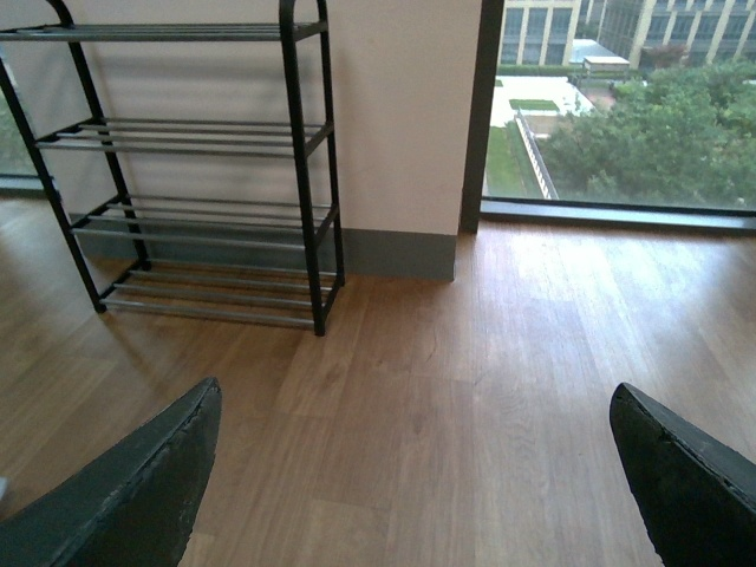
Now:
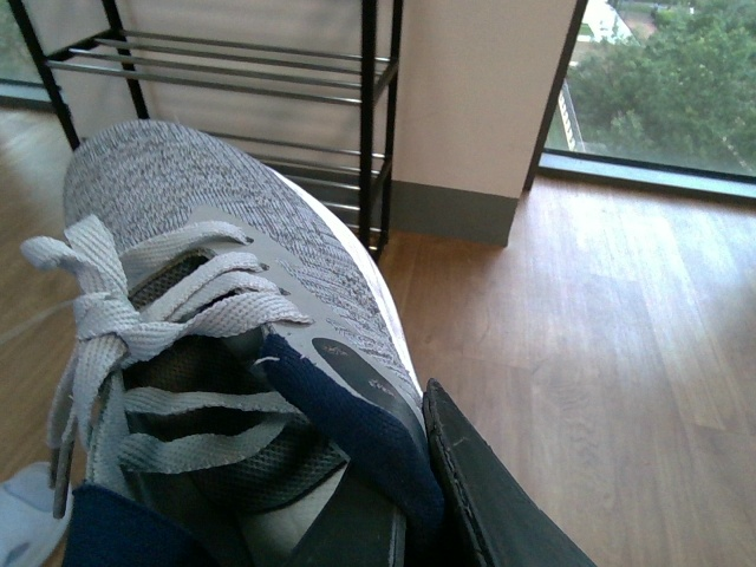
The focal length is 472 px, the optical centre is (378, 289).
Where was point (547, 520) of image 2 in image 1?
on the gripper
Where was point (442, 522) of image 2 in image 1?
on the gripper
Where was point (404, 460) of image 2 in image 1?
on the gripper
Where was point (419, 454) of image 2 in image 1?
on the gripper
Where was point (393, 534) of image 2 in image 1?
on the gripper
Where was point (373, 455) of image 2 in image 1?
on the gripper
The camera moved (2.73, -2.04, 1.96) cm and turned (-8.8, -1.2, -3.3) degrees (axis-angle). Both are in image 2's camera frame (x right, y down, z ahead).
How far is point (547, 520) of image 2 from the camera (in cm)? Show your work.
Match in image 1: it moves with the camera, so can't triangulate
Depth by eye ≈ 6.3 cm
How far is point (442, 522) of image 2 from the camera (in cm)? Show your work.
Match in image 1: it moves with the camera, so can't triangulate
Depth by eye ≈ 7.0 cm
